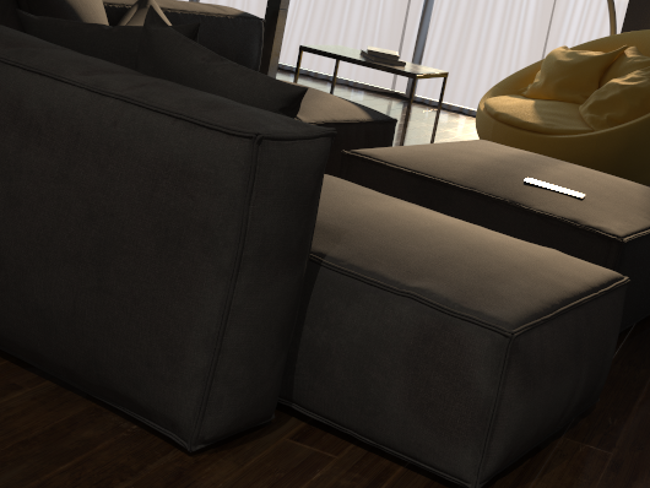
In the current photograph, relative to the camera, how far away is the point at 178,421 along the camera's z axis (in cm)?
227

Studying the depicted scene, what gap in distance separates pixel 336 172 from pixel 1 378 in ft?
6.65

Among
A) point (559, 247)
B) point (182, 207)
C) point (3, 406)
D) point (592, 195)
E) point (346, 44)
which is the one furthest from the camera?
point (346, 44)

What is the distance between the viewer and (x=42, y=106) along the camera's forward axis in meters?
2.39

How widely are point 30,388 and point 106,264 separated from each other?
0.37 meters

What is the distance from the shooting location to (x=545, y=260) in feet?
8.69

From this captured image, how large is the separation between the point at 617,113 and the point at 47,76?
3.62 m

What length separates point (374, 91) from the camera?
27.6 ft

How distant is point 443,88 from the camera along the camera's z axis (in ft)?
17.3

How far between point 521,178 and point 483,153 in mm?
303

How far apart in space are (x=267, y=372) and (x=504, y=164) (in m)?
1.67

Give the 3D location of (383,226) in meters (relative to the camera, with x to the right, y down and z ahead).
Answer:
(0.14, -0.04, 2.63)

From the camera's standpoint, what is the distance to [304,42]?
27.7 ft

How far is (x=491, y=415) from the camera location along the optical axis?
2215mm

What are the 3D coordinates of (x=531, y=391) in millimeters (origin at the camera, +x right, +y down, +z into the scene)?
(433, 312, 2262)

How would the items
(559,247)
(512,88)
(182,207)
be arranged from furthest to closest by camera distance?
1. (512,88)
2. (559,247)
3. (182,207)

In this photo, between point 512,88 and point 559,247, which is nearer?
point 559,247

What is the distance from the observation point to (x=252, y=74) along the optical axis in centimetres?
253

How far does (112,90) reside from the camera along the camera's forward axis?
7.65 ft

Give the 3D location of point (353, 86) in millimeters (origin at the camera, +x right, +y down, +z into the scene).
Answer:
(222, -1223, 8377)

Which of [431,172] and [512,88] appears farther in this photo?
[512,88]

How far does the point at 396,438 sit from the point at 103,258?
28.1 inches

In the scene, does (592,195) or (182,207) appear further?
(592,195)
